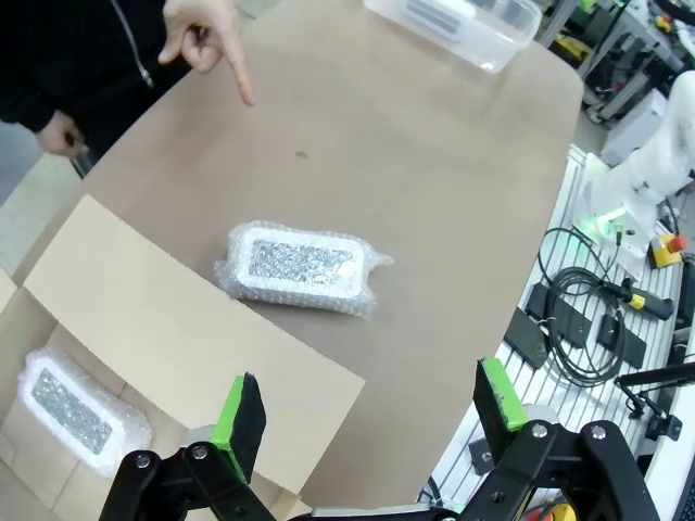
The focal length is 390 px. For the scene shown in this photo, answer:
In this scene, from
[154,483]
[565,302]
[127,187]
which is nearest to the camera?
[154,483]

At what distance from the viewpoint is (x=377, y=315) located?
52.3cm

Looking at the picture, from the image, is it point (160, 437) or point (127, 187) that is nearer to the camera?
point (160, 437)

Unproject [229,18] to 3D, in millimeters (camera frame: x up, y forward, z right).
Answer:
(286, 376, -125)

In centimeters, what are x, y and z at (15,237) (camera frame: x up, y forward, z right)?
(11.3, 106.3, -115.3)

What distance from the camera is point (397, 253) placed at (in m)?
0.56

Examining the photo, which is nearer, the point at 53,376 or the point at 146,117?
the point at 53,376

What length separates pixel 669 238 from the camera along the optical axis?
2.374 ft

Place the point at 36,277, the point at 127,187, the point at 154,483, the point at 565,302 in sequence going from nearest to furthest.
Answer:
the point at 154,483, the point at 36,277, the point at 127,187, the point at 565,302

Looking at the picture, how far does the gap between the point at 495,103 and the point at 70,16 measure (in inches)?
31.10

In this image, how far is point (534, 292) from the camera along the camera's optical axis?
0.66 metres

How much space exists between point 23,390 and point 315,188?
49.3 cm

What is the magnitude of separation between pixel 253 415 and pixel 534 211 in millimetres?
682

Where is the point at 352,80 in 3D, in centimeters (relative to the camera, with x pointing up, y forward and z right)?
(34.4, 66.4, 2.4)

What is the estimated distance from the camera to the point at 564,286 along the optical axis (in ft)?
2.17

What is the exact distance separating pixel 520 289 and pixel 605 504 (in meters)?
0.57

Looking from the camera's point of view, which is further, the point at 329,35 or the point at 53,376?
the point at 329,35

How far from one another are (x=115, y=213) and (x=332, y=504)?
0.47 m

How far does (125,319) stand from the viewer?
332mm

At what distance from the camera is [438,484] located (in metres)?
0.60

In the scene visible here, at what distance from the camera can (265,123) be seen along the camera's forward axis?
58.2 cm

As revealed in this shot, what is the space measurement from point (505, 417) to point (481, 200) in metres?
0.60

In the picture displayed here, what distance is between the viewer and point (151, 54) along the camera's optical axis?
0.54 meters
